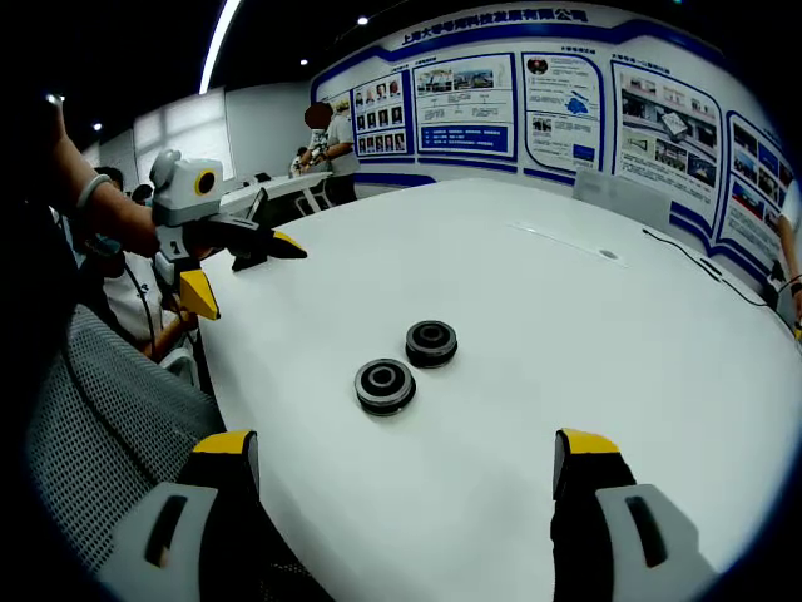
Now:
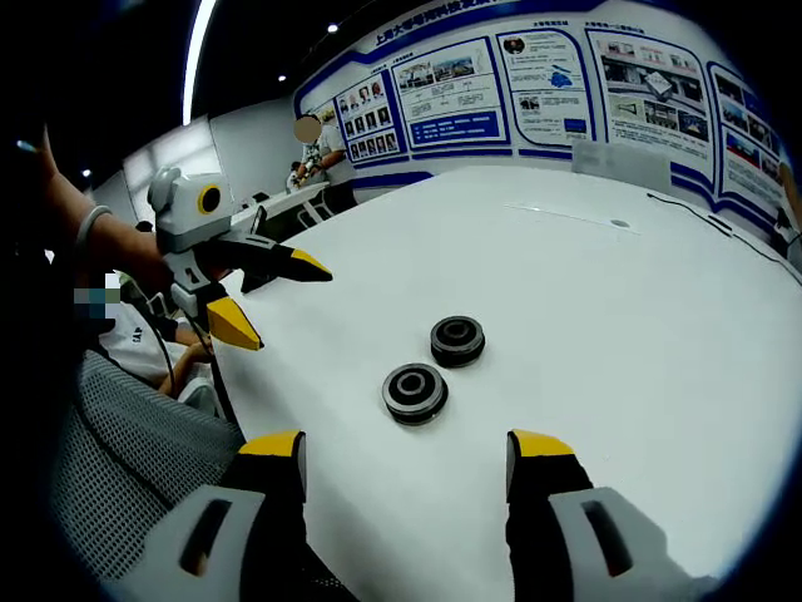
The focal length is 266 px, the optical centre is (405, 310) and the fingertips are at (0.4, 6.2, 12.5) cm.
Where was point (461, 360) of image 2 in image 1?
[433, 362]
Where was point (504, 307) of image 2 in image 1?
[481, 318]
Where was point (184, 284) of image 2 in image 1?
[167, 253]
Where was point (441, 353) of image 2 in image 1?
[415, 352]
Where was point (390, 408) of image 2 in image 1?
[360, 397]
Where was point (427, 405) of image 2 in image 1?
[395, 398]
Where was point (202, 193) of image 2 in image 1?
[199, 176]
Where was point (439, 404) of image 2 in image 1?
[406, 398]
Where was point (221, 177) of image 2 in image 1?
[219, 162]
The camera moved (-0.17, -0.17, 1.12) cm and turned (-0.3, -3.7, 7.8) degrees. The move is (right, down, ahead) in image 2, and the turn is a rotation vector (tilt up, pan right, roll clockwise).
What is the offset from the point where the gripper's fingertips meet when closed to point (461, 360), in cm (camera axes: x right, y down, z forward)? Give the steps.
Match in image 1: (433, 362)
Lens distortion: small
With the camera's turn undone = (433, 362) rotated by (0.3, 3.7, -7.8) degrees = (457, 356)
Disparity in x = 457 - 461 = -4 px, too small to triangulate
Estimated depth ≈ 19.3 cm
Right of the camera ≈ 4.2 cm
Down from the camera ≈ 3.8 cm
From the fingertips = (right, down, depth) - fingertips = (4.2, 3.8, 19.3) - (0.4, 6.2, 12.5) = (3.8, -2.4, 6.8) cm
Between the fingers? no
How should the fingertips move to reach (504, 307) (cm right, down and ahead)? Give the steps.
Match in image 1: (481, 318)
Lens distortion: small
With the camera's turn undone = (481, 318) rotated by (0.3, 3.7, -7.8) degrees = (500, 305)
Disparity in x = 500 - 504 = -4 px, too small to triangulate
Estimated depth ≈ 24.3 cm
Right of the camera ≈ 9.5 cm
Down from the camera ≈ -0.2 cm
From the fingertips = (right, down, depth) - fingertips = (9.5, -0.2, 24.3) - (0.4, 6.2, 12.5) = (9.1, -6.4, 11.8) cm
Between the fingers? no
